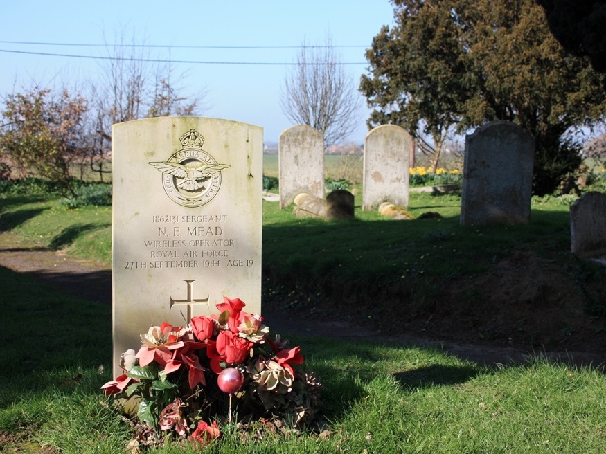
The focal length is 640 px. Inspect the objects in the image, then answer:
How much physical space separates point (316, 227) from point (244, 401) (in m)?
9.91

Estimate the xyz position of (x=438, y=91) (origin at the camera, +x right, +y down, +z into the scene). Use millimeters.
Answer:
(5197, -5210, 24440)

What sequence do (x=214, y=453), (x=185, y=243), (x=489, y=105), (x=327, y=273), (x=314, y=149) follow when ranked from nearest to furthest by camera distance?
1. (x=214, y=453)
2. (x=185, y=243)
3. (x=327, y=273)
4. (x=314, y=149)
5. (x=489, y=105)

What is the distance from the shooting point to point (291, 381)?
3825 millimetres

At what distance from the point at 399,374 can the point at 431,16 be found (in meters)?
20.4

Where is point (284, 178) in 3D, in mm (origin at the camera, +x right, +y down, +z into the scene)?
(-492, -1316, 17526)

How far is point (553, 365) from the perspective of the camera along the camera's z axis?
16.9 feet

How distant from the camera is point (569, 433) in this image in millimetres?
3923

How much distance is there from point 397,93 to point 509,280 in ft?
62.7

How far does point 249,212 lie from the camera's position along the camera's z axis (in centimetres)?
441

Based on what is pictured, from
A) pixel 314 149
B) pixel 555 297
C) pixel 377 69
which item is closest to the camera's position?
pixel 555 297

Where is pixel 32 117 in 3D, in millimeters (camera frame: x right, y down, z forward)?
(-9052, -3670, 21553)

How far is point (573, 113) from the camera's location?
1832 centimetres

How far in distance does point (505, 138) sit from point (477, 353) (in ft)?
15.6

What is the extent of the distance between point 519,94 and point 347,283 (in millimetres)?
11258

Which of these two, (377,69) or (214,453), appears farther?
(377,69)

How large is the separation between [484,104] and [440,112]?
4.34m

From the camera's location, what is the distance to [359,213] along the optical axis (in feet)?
52.3

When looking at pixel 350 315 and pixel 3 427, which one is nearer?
pixel 3 427

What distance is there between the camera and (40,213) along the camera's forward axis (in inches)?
785

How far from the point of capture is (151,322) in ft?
14.2

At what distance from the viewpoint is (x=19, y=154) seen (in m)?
20.4

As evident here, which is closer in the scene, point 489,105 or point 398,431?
point 398,431
